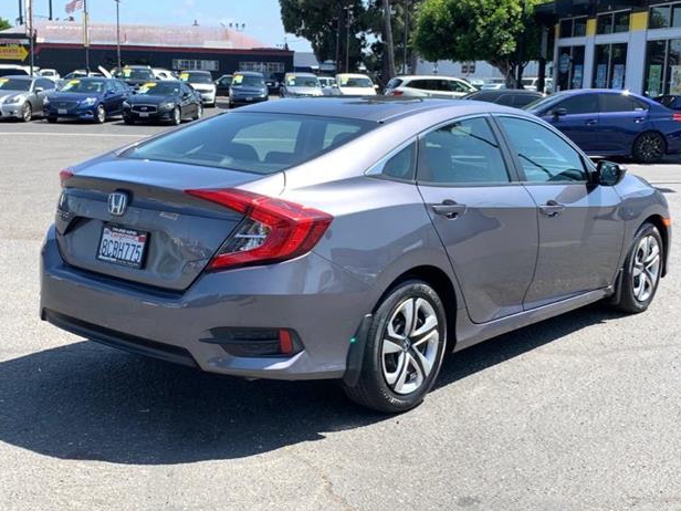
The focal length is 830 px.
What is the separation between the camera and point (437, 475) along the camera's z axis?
372 cm

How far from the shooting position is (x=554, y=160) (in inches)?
219

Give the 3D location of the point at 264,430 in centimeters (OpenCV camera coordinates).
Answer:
(-37, 87, 413)

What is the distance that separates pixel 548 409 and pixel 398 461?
1114 mm

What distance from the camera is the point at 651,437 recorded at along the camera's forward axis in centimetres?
422

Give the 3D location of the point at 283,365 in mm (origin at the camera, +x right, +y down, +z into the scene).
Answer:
(-258, 499, 3792)

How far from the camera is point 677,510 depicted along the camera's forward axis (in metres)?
3.51

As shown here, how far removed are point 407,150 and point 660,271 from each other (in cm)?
321

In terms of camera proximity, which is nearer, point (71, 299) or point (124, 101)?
point (71, 299)

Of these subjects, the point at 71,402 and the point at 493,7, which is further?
the point at 493,7

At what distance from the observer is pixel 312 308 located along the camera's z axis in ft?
12.5

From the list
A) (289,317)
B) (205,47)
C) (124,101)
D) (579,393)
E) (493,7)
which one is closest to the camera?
(289,317)

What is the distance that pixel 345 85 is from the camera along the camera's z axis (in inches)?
1374

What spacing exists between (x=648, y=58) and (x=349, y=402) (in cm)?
2371

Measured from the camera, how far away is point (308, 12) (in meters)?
67.7

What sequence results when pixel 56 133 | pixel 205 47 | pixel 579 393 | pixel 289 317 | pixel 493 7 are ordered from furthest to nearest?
pixel 205 47
pixel 493 7
pixel 56 133
pixel 579 393
pixel 289 317

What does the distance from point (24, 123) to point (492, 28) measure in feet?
63.2

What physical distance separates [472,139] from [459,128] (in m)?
0.12

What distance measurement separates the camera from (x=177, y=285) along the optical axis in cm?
383

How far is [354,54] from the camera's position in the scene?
68.5 meters

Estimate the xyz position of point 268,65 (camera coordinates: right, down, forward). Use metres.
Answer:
(-6.30, -16.49, 72.64)

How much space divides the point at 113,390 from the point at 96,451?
775 millimetres

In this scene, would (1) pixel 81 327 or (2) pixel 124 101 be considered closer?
(1) pixel 81 327
